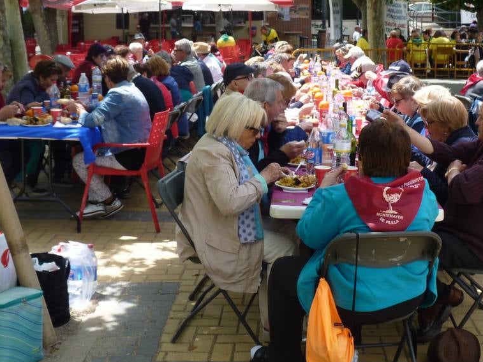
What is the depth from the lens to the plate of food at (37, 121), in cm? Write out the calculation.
Opposite edges: (21, 120), (53, 120)
Actual span across the view ≈ 29.0 cm
Span in pixels = 53 − 21 = 32 px
Focal length ≈ 690 px
Distance from the camera = focal length × actual span ÷ span in pixels = 690 × 29.0 ÷ 32 = 625.3 cm
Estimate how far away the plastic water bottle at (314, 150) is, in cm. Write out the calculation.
Opposite edges: (317, 127), (314, 168)
Actual span across the view ≈ 28.8 cm
Span in pixels = √((317 − 314)² + (168 − 127)²) = 41 px
Distance from the camera = focal length × actual span ÷ span in pixels = 690 × 28.8 ÷ 41 = 484.7 cm
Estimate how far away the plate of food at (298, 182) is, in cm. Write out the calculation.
Opposite edges: (275, 183), (316, 182)
Actual span across the view ≈ 24.6 cm
Span in pixels = √((316 − 275)² + (183 − 182)²) = 41 px
Distance from the camera = focal length × actual span ÷ span in pixels = 690 × 24.6 ÷ 41 = 414.0 cm
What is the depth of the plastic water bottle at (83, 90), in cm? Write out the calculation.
Opposite edges: (83, 73), (84, 104)
Actual span across the view ≈ 36.0 cm
Span in pixels = √((84 − 83)² + (104 − 73)²) = 31 px
Distance from the camera = focal length × actual span ÷ span in pixels = 690 × 36.0 ÷ 31 = 801.3 cm
